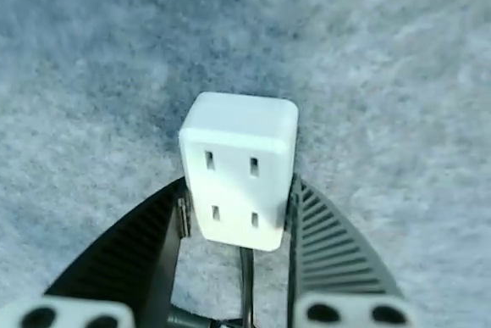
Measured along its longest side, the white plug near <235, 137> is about 55 mm.
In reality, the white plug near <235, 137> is 34 mm wide.
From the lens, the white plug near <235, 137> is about 115 mm away.
